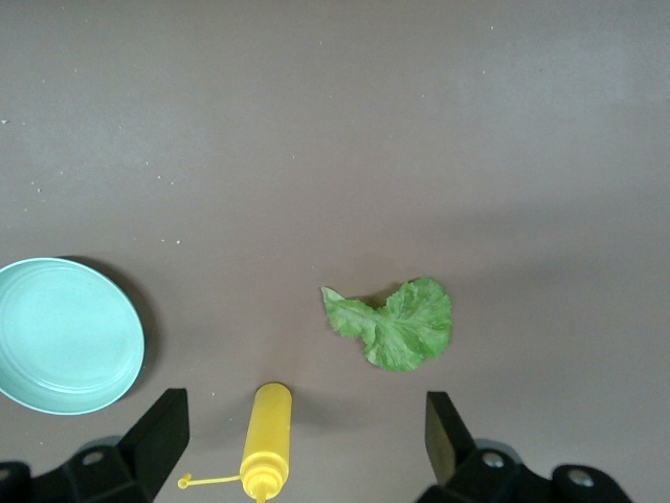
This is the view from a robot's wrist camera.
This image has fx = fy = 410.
1. Depth to the yellow squeeze bottle at (264,468), please. Round it.
Depth: 38 centimeters.
2. How far should you strafe to line up with the yellow squeeze bottle at (264,468)? Round it.
6 centimeters to the left or so.
